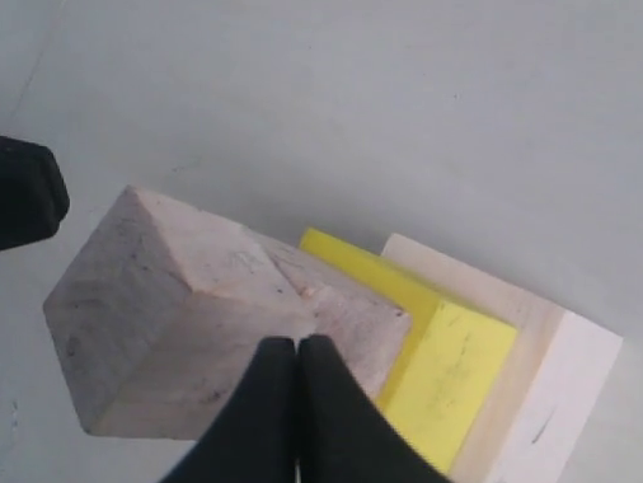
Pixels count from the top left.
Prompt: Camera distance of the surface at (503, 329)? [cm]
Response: It's roughly 22 cm from the lens.

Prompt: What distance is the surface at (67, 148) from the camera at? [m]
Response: Somewhere near 0.65 m.

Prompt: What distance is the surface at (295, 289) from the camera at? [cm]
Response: It's about 15 cm away.

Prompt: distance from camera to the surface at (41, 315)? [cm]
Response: Roughly 60 cm from the viewpoint.

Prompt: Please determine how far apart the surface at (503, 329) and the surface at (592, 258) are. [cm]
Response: Roughly 10 cm in a straight line.

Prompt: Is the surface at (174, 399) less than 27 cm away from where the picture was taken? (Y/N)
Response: Y

